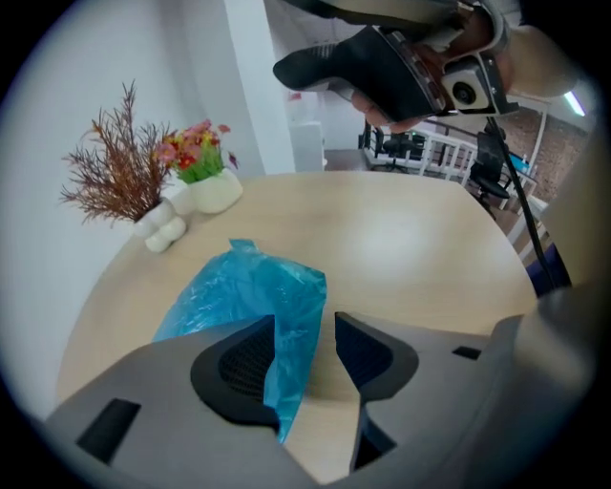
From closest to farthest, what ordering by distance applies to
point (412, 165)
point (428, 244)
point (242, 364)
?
point (242, 364), point (428, 244), point (412, 165)

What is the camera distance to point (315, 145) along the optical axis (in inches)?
45.23

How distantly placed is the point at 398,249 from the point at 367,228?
52mm

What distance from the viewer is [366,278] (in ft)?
0.469

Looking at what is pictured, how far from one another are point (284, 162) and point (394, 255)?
3.557 ft

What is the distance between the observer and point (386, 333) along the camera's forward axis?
0.224 feet

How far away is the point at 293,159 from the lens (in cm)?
118.3

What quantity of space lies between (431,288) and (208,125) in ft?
1.282

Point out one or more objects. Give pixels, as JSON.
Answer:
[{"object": "bag", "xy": [239, 286]}]

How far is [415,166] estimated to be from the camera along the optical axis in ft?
5.985

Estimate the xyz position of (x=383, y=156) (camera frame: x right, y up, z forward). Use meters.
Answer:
(1.451, 1.572, 2.184)

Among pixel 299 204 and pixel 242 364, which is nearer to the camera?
pixel 242 364

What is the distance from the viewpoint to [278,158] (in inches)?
35.77

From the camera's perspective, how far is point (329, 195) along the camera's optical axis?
269 millimetres

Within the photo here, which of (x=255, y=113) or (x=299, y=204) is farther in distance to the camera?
(x=255, y=113)

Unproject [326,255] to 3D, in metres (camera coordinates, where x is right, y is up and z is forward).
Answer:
(0.028, -0.015, 0.172)

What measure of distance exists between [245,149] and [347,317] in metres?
0.896

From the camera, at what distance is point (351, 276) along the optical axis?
147 mm
